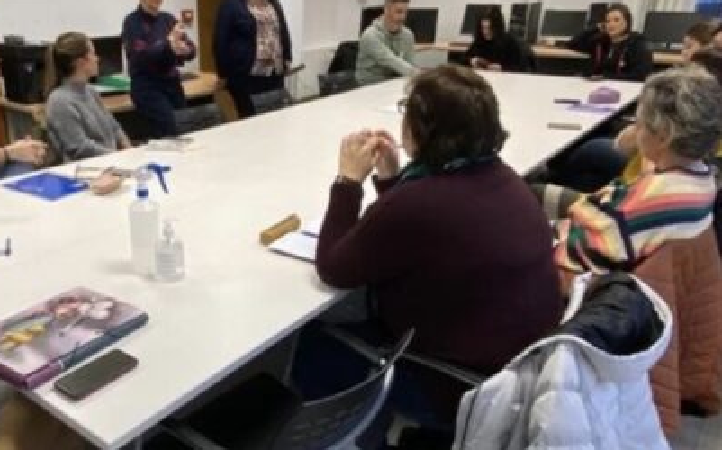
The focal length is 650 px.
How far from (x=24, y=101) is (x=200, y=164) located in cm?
255

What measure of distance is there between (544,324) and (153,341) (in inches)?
35.5

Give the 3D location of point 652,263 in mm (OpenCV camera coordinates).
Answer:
(764, 105, 1758)

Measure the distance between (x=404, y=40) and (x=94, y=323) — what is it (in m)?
4.16

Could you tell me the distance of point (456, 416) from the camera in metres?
1.52

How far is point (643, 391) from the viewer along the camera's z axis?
4.53 feet

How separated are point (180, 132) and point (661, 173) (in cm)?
243

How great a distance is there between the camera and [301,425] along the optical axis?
1084 mm

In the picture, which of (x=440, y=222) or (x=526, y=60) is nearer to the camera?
(x=440, y=222)

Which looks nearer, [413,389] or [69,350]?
[69,350]

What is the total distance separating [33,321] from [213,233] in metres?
0.61

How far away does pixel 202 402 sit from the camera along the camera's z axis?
158cm

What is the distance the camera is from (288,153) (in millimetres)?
2631

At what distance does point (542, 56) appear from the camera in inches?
279

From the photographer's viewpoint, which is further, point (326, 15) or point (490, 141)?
point (326, 15)

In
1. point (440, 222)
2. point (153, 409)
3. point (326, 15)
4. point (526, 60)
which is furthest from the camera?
point (326, 15)

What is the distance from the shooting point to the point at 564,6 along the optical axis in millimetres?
7743

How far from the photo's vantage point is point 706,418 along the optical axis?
2.29 meters

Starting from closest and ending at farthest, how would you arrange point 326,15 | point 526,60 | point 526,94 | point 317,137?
point 317,137 → point 526,94 → point 526,60 → point 326,15

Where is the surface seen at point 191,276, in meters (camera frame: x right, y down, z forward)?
(-0.41, 0.12, 1.52)

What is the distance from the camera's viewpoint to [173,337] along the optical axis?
1.26 m

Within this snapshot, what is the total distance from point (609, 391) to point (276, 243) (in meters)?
0.87

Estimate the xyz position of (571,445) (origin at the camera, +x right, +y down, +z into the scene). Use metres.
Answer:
(0.39, 0.41, 1.21)
